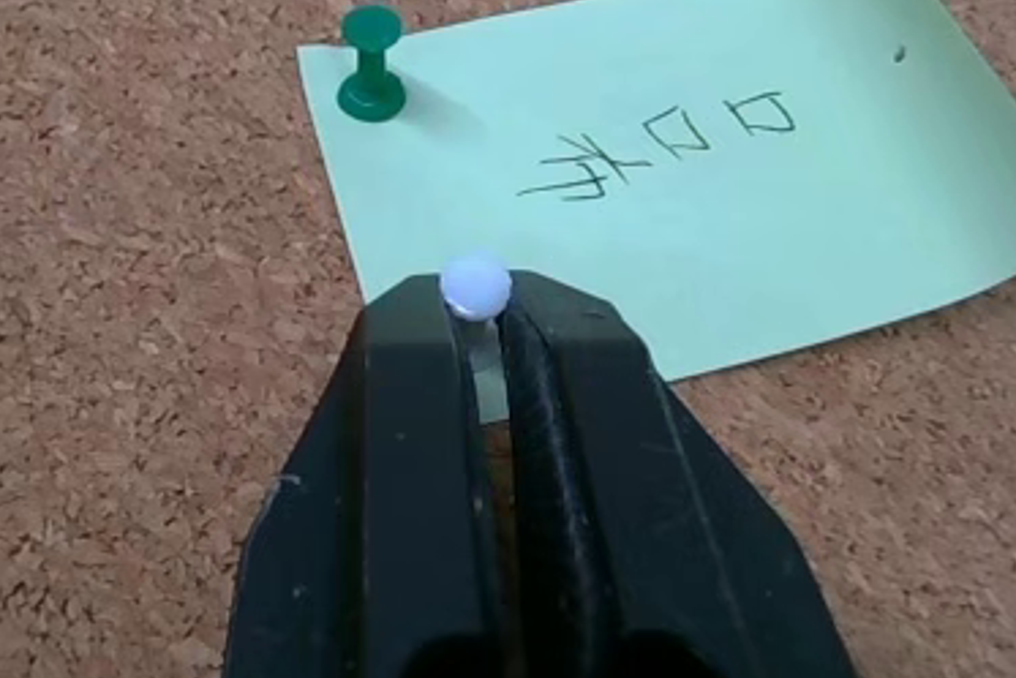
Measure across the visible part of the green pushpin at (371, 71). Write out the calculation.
Real span ≈ 1.3 cm
Endpoints: (371, 6), (371, 121)
Span in the image = 121 − 6 = 115 px
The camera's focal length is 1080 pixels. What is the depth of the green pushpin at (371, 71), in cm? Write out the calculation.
Depth = focal length × real span ÷ span in the image = 1080 × 1.3 ÷ 115 = 12.2 cm
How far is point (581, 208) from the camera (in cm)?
11.4
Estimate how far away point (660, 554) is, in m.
0.063
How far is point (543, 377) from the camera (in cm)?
8.1
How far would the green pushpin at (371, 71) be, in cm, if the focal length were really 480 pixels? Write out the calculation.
Depth = focal length × real span ÷ span in the image = 480 × 1.3 ÷ 115 = 5.4 cm
